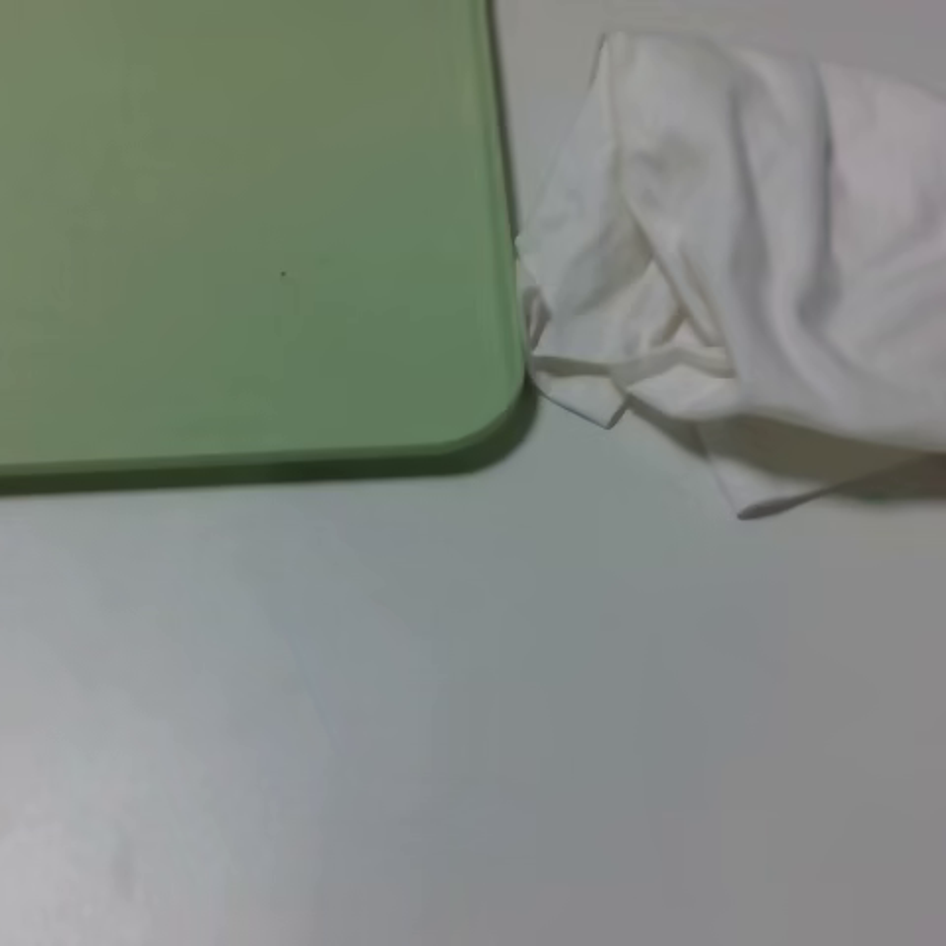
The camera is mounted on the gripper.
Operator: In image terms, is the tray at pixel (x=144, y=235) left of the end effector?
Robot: yes
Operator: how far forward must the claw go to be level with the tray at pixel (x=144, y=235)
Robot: 0.312 meters
